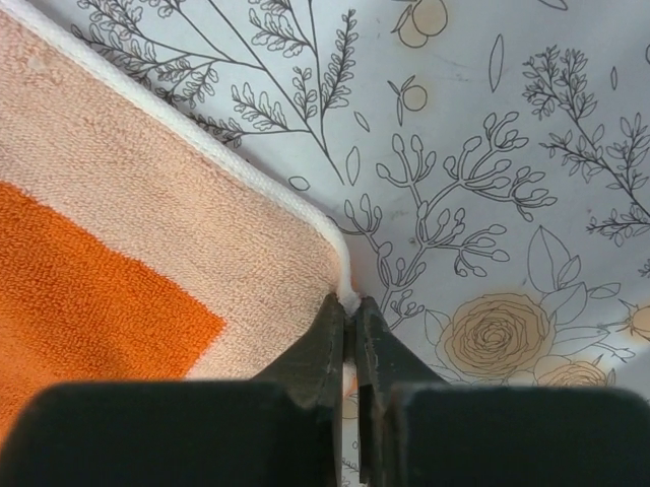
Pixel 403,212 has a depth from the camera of 5 in.
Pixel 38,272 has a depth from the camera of 6 in.
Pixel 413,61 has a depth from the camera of 5 in.
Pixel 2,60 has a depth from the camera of 5 in.
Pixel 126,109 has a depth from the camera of 5 in.
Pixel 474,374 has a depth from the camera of 6 in.
